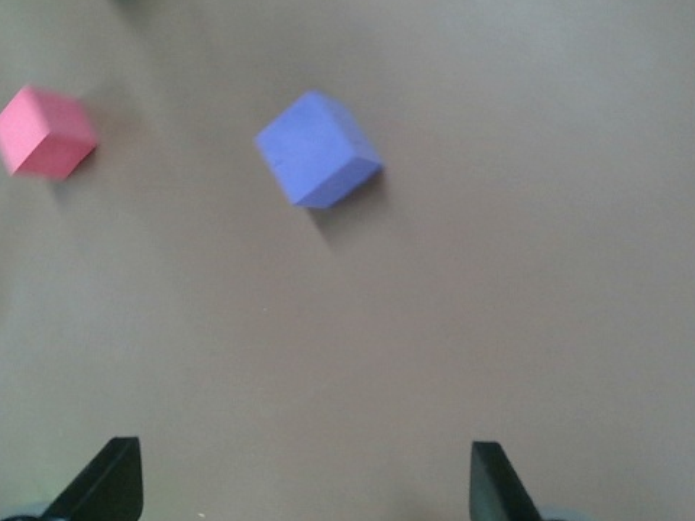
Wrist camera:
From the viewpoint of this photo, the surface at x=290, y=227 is 479 millimeters away.
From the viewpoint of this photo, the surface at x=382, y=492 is 451 millimeters away.
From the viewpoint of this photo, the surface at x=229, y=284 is 505 millimeters away.
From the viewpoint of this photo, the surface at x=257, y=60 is 489 millimeters away.
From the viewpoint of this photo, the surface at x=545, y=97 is 394 millimeters away.
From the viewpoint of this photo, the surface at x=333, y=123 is 397 millimeters away.
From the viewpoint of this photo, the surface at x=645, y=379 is 374 millimeters away.
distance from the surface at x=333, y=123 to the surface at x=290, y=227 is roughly 115 millimeters
